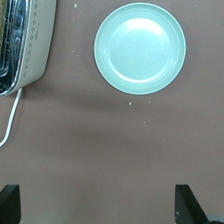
Where does the toaster near (34, 13) sit relative to the end effector, in its frame, along all three axes? Left by 127mm, up by 167mm and forward by 298mm
